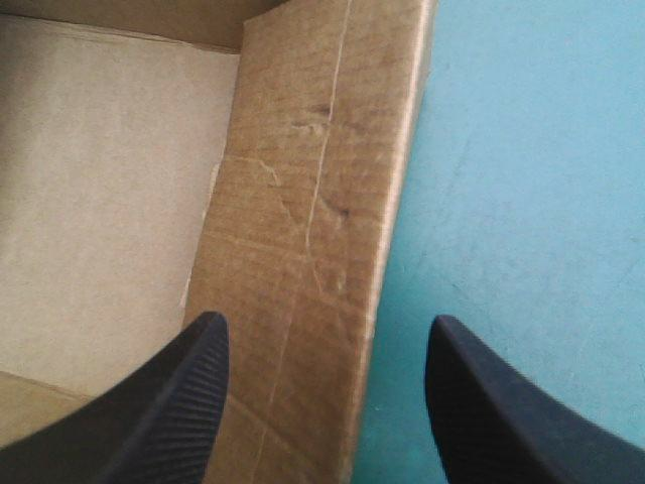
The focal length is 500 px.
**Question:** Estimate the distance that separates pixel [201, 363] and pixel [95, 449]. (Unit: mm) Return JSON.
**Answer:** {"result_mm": 33}

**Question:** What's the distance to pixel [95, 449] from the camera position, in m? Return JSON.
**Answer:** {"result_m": 0.065}

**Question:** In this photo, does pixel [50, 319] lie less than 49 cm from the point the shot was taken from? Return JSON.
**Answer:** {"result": true}

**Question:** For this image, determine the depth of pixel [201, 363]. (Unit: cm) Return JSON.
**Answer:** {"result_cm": 9.8}

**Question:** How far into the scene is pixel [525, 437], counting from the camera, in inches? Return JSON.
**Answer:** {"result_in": 2.8}

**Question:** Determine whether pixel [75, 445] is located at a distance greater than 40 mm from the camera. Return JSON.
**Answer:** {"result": true}

